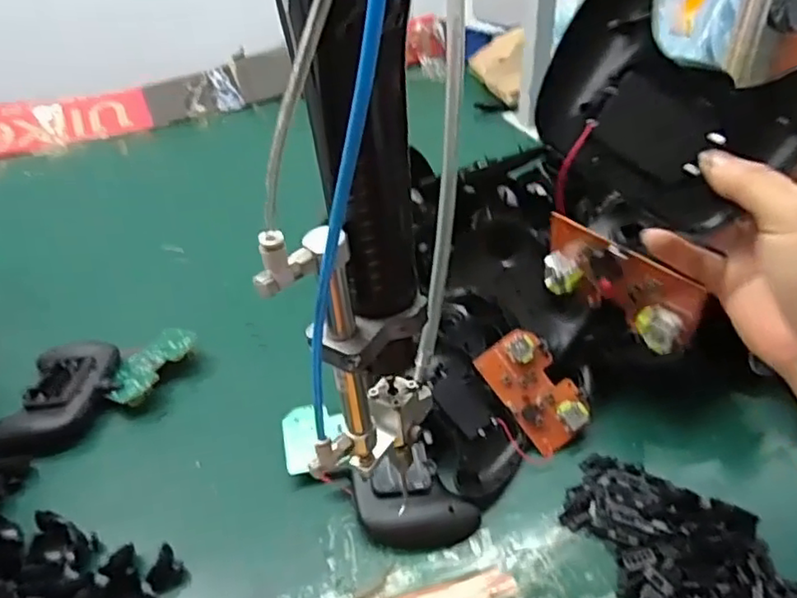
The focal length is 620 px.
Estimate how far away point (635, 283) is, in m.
0.332
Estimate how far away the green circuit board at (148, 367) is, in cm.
57.5
